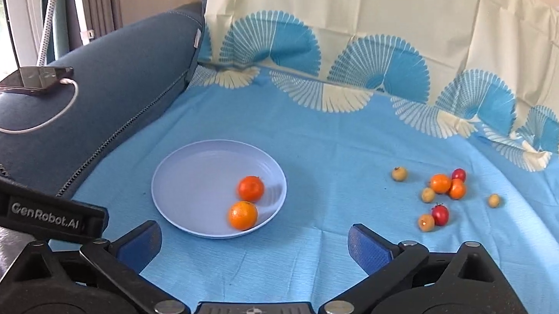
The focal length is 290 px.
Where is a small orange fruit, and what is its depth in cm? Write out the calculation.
Pixel: (242, 214)
Edges: (228, 215), (257, 215)
Size in pixels = 257 - 228 = 29 px
True size ≈ 3.8 cm
Distance from the camera = focal length * true size / size in pixels = 290 * 3.8 / 29 = 38.0 cm
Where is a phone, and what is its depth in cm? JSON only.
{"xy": [32, 80], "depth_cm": 34.6}
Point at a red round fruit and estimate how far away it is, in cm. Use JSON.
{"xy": [438, 212], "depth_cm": 38.8}
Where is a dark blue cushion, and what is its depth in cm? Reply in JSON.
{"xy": [131, 73], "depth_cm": 49.9}
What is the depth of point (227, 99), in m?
0.646
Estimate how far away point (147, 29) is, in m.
0.596
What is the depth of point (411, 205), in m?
0.423
